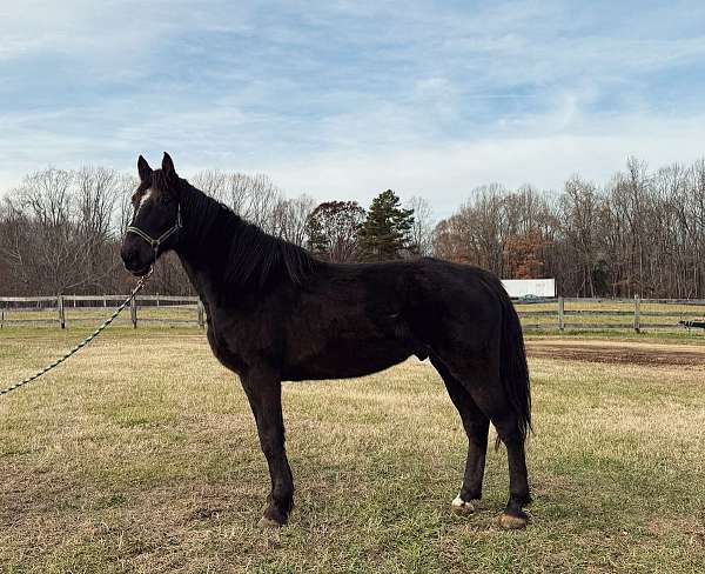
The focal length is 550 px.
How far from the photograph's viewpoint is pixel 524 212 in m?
64.5

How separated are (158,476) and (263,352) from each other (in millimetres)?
1933

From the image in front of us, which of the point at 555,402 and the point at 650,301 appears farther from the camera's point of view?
the point at 650,301

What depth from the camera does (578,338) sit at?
1959 cm

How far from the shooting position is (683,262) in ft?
173

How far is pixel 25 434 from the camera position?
6445 millimetres

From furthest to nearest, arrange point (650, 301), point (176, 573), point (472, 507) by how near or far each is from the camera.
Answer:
1. point (650, 301)
2. point (472, 507)
3. point (176, 573)

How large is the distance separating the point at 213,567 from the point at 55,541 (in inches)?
47.0

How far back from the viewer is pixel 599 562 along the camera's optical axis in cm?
338

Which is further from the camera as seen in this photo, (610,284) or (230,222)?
(610,284)

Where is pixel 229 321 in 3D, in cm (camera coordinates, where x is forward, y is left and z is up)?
(409, 92, -26)

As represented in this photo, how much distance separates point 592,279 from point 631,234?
19.8ft

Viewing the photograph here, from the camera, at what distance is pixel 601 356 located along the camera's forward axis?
46.1 ft

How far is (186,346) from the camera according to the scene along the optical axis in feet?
54.1

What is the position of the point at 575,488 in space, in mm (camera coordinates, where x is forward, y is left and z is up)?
(4648, -1891, -1711)

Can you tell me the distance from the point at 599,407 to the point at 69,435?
709cm

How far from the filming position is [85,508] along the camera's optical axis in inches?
168

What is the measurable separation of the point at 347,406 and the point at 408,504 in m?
3.70

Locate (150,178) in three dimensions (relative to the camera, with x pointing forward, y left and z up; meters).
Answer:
(4.09, 1.51, 0.81)

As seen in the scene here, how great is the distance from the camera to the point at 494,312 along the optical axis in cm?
412

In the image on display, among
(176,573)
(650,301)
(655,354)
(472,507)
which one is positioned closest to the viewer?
(176,573)

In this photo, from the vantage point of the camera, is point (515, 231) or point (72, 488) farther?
point (515, 231)

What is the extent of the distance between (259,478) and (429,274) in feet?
8.07
